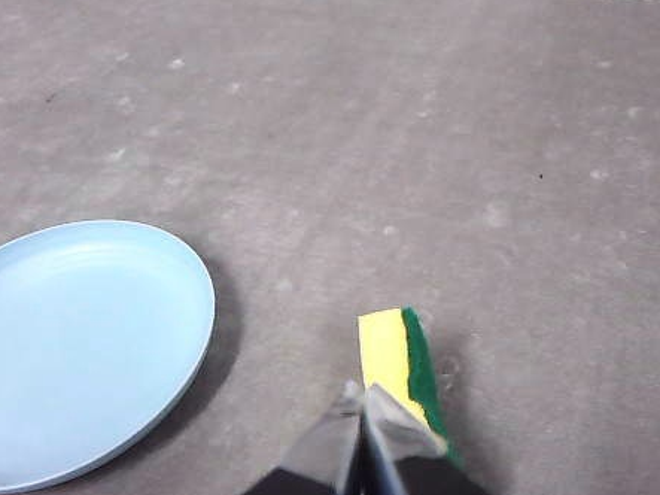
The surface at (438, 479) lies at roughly 9.1 centimeters from the camera.
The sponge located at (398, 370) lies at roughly 31.8 centimeters from the camera.
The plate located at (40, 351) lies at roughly 43.3 centimeters from the camera.
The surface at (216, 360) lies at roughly 41.7 centimeters from the camera.
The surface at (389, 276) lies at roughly 44.6 centimeters from the camera.
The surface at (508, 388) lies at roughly 37.4 centimeters from the camera.
